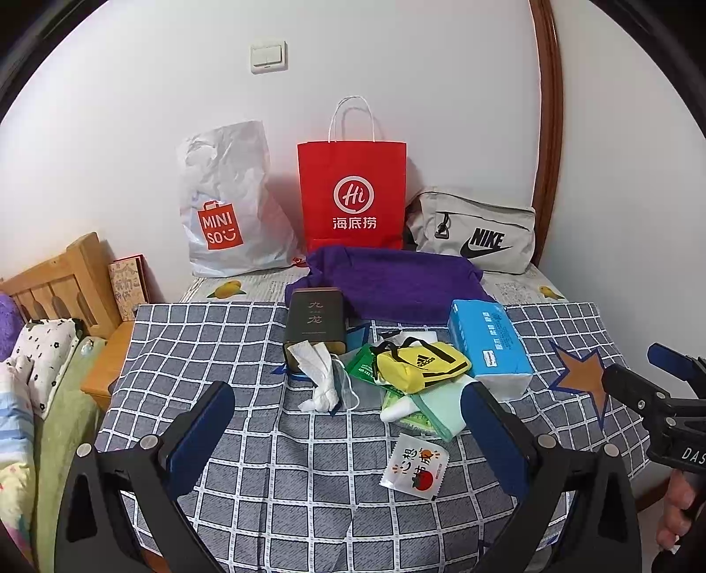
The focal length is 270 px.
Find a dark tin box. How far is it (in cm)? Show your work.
Location: (315, 320)
Edges: (285, 329), (346, 329)
Size in pixels = 346 - 285 = 61 px
True size ≈ 7.8 cm
Depth = focal length * true size / size in pixels = 270 * 7.8 / 61 = 34.5 cm
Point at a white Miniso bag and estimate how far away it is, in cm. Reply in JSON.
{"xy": [229, 203], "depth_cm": 45.0}
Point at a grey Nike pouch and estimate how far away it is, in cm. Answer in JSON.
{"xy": [473, 236], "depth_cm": 56.2}
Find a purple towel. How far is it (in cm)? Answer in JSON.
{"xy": [392, 280], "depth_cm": 54.8}
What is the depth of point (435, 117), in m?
0.550
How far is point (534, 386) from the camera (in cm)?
31.5
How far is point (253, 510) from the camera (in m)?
0.202
